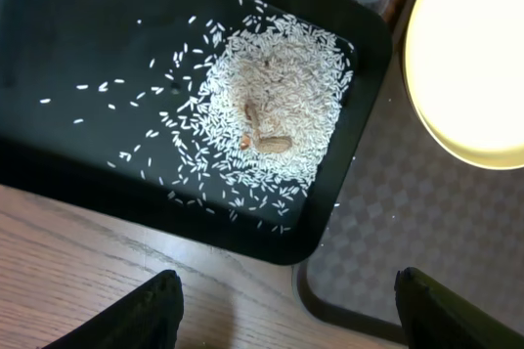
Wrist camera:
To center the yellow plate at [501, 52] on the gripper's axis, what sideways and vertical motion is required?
right by 0.182 m / up by 0.047 m
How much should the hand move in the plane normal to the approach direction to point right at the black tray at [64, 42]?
left by 0.155 m / up by 0.058 m
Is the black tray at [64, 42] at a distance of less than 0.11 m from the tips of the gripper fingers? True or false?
false
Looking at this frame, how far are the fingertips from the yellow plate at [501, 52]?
0.285 m
